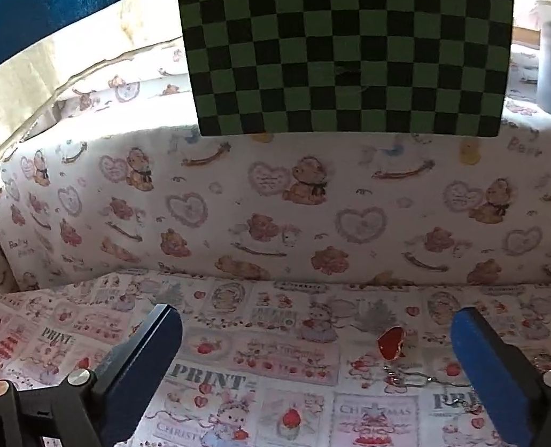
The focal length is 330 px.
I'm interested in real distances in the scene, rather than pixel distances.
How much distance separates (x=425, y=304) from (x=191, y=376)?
0.598 ft

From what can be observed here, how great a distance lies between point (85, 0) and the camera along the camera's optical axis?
158 mm

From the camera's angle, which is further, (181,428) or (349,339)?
(349,339)

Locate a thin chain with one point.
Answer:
(414,378)

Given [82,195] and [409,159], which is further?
[82,195]

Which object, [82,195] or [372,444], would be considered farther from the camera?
[82,195]

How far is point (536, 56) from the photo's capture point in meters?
0.205

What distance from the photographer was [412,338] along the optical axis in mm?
211

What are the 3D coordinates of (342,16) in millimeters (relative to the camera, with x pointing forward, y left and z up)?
(130, -29, 97)

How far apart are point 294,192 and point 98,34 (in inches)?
7.13

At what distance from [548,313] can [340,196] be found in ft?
0.669

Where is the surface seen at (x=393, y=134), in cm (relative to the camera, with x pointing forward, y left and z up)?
(18.3, -7.0, 5.3)

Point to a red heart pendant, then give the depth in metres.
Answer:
[393,342], 0.211 metres

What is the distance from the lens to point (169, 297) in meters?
0.273

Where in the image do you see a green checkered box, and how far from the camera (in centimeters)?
(348, 34), 13.5 centimeters

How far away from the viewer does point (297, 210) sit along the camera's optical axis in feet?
0.755

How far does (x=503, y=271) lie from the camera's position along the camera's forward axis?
0.224m

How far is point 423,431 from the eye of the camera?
15.3 cm

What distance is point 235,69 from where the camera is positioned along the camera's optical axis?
15.7cm

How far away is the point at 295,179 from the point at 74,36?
190 millimetres
